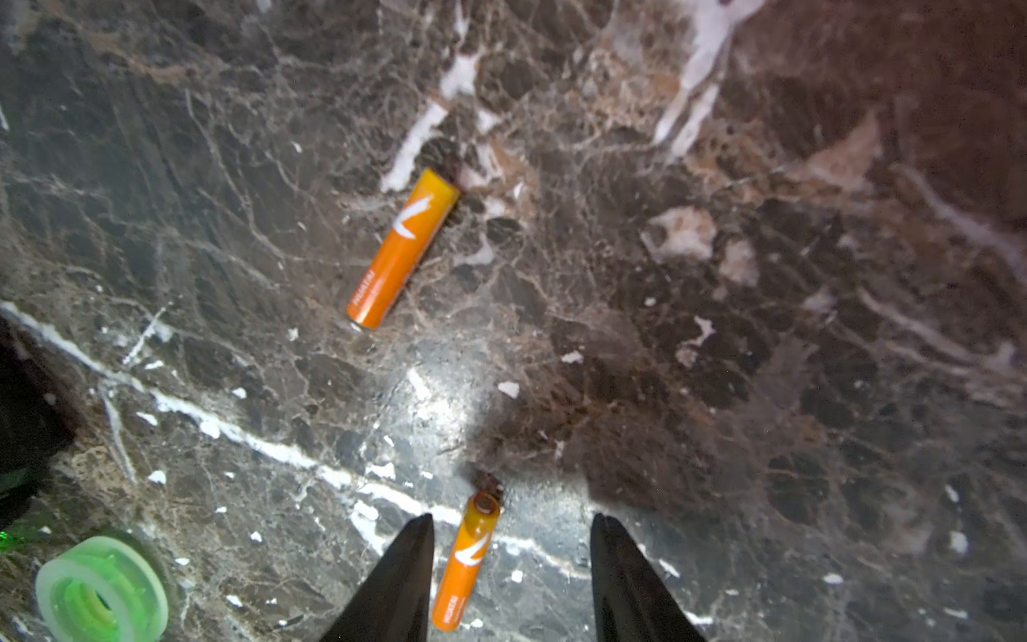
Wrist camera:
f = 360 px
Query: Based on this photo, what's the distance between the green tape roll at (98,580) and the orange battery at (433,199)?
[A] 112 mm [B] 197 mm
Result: [B]
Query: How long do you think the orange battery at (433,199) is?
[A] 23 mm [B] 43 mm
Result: [B]
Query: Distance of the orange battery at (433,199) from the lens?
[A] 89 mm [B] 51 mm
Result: [A]
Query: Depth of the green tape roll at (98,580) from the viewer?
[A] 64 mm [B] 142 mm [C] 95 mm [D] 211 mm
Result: [B]
